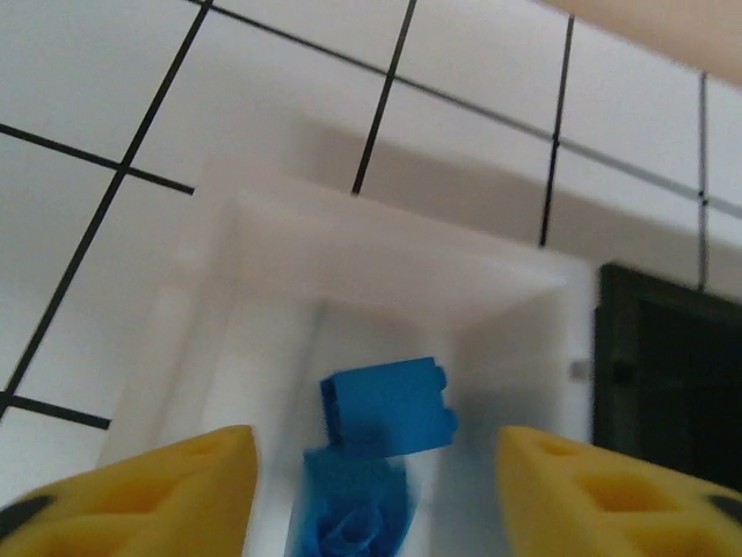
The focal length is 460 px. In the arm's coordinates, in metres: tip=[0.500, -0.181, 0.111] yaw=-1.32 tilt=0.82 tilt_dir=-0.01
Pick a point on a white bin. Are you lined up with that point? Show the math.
White bin: pixel (299, 281)
Going straight down, the gripper lands at: (319, 443)
Gap right in the image ≈ -0.010 m
Gap up in the image ≈ 0.059 m
Image right, in the arm's axes = (cos(yaw), sin(yaw)) = (cos(-1.32), sin(-1.32)) = (0.248, -0.969)
Image up, in the arm's axes = (-sin(yaw), cos(yaw)) = (0.969, 0.248)
Move = gap right * image right + gap up * image up = -0.010 * (0.248, -0.969) + 0.059 * (0.969, 0.248) = (0.055, 0.024) m
Target = tip + move = (0.500, -0.181) + (0.055, 0.024) = (0.555, -0.157) m
Distance to move = sqrt(0.055^2 + 0.024^2) = 0.060 m
Lined up (within 0.02 m)? 0.060 >= 0.02, so no
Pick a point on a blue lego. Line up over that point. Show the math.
Blue lego: pixel (385, 411)
Going straight down, the gripper lands at: (319, 443)
Gap right in the image ≈ 0.021 m
Gap up in the image ≈ 0.011 m
Image right, in the arm's axes = (cos(yaw), sin(yaw)) = (cos(-1.32), sin(-1.32)) = (0.248, -0.969)
Image up, in the arm's axes = (-sin(yaw), cos(yaw)) = (0.969, 0.248)
Move = gap right * image right + gap up * image up = 0.021 * (0.248, -0.969) + 0.011 * (0.969, 0.248) = (0.016, -0.018) m
Target = tip + move = (0.500, -0.181) + (0.016, -0.018) = (0.516, -0.199) m
Distance to move = sqrt(0.016^2 + (-0.018)^2) = 0.024 m
Lined up to begin with (within 0.02 m)? 0.024 >= 0.02, so no
